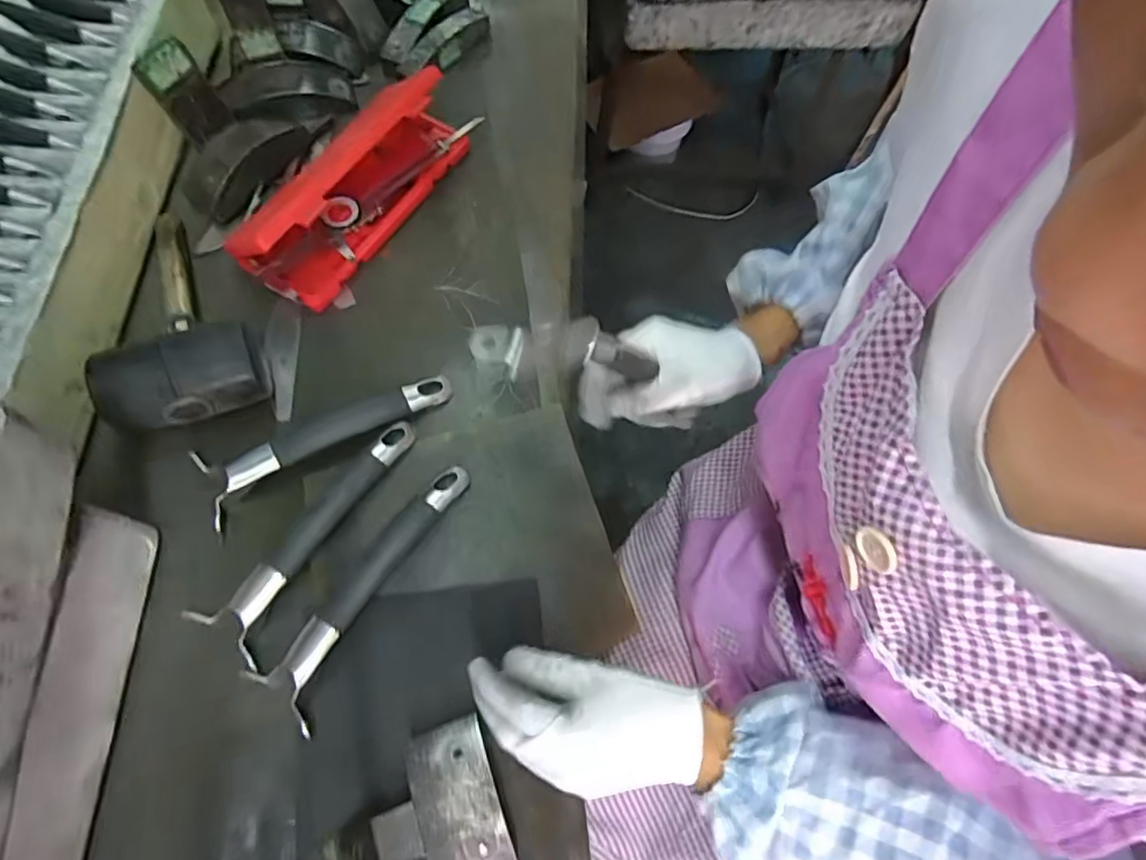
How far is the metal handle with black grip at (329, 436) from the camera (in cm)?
48.1
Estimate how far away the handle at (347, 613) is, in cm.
43.8
